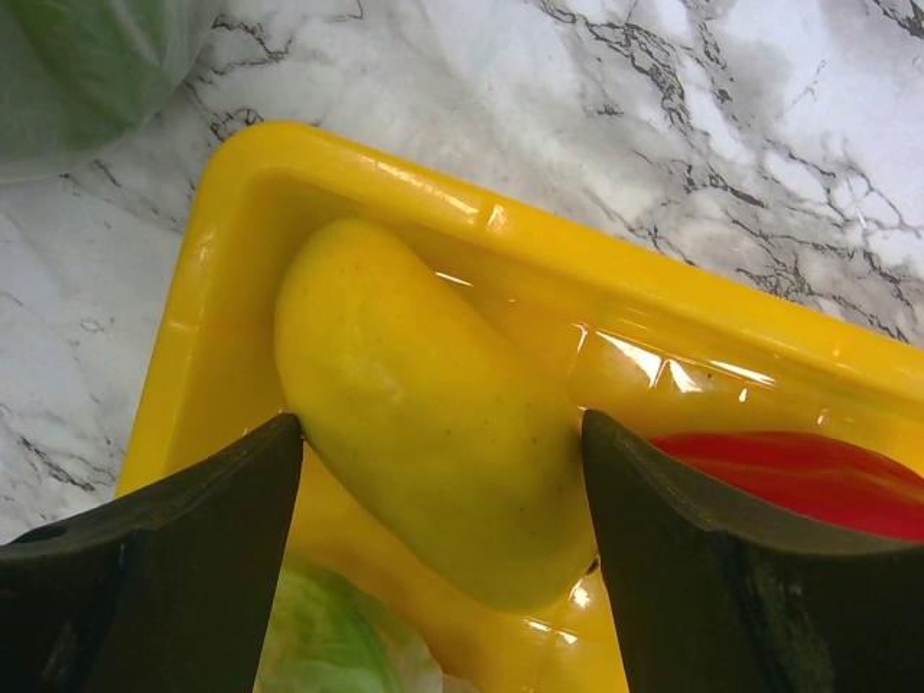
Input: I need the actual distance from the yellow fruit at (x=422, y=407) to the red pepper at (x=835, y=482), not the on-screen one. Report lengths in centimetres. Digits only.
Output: 10.3
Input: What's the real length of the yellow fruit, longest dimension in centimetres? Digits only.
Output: 10.6
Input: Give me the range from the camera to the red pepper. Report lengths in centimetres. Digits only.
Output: 13.7
